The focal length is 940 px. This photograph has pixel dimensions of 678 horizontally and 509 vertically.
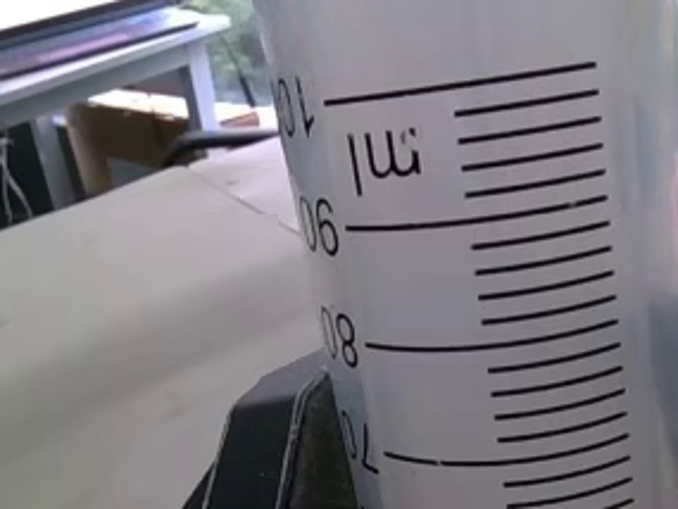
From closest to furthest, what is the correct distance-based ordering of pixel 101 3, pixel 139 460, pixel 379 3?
pixel 379 3
pixel 139 460
pixel 101 3

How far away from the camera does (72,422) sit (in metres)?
0.32

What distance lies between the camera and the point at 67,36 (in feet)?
4.01

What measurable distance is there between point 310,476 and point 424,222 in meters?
0.02

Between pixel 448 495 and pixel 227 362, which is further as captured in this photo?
pixel 227 362

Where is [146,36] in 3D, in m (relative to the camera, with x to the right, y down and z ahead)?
(-0.225, -0.255, 1.156)

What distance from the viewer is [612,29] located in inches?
2.65

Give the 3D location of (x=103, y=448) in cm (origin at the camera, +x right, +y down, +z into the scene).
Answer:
(-7.6, 6.3, 30.8)

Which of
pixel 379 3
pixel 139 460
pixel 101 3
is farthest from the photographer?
pixel 101 3

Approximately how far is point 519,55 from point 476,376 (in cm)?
2.3

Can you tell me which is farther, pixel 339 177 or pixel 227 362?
pixel 227 362

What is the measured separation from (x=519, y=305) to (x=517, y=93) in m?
0.01

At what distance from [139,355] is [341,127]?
0.994 ft

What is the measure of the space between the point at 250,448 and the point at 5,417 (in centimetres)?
28.2

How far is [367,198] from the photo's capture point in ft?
0.23

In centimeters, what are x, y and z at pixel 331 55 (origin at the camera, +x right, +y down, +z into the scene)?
(0.0, -1.4, 7.0)

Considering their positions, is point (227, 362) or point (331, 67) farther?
point (227, 362)

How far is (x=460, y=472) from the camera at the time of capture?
72 millimetres

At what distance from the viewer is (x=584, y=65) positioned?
6.7 centimetres

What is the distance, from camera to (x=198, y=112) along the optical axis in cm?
117.0

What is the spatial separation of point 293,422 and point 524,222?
2.5 cm

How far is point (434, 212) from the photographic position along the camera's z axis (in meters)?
0.07

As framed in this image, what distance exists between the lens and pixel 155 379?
34.2 cm
